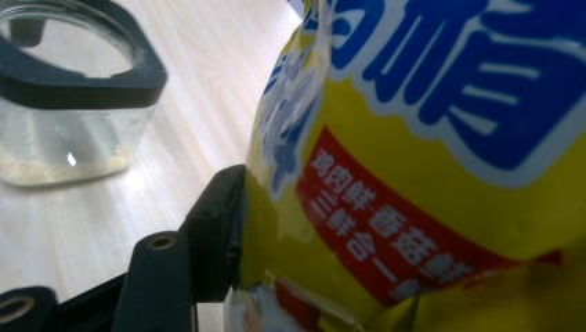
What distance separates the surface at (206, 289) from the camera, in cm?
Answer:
About 8.6 centimeters.
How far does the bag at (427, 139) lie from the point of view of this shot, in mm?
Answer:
Estimated at 48 millimeters.
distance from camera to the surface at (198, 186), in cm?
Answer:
Approximately 22.6 centimeters.
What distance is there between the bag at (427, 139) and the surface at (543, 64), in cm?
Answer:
~1.7 centimeters
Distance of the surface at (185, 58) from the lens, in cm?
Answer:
I'd estimate 30.5 centimeters.
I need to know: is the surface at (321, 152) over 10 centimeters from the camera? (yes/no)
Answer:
no
